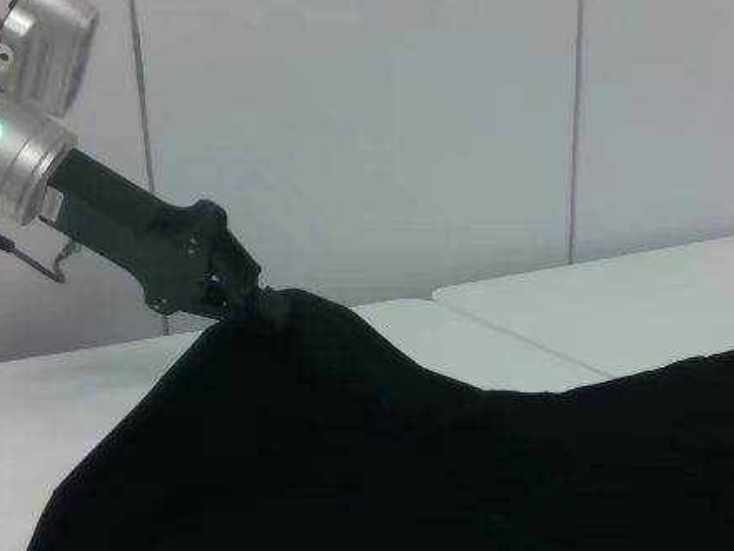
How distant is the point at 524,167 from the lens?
0.951 meters

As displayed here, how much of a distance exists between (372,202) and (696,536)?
1.662 feet

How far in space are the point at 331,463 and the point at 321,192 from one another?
0.392 m

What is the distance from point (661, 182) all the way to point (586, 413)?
480 millimetres

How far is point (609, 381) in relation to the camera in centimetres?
64.8

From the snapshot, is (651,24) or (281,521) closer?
(281,521)

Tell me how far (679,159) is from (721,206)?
3.04 inches

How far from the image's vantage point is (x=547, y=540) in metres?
0.452

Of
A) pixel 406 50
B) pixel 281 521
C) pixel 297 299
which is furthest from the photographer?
pixel 406 50

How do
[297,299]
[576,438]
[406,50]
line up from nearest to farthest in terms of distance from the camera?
[576,438]
[297,299]
[406,50]

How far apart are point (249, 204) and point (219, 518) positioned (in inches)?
16.74

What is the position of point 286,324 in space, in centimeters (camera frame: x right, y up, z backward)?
(-5.2, -3.1, -64.4)

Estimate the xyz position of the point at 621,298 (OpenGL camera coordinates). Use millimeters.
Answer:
(214, -19, -848)

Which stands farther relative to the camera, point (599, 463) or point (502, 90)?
point (502, 90)

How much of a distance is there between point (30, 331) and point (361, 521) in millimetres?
441

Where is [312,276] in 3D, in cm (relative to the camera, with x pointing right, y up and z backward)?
(-4.8, -0.1, -89.7)

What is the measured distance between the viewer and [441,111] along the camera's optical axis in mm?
907

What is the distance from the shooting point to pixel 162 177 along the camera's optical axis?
32.74 inches

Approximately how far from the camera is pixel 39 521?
1.581 feet

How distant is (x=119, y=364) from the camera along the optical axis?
2.402 ft

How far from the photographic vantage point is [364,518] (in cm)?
47.4

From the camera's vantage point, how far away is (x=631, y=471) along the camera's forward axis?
518mm

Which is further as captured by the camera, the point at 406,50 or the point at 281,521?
the point at 406,50
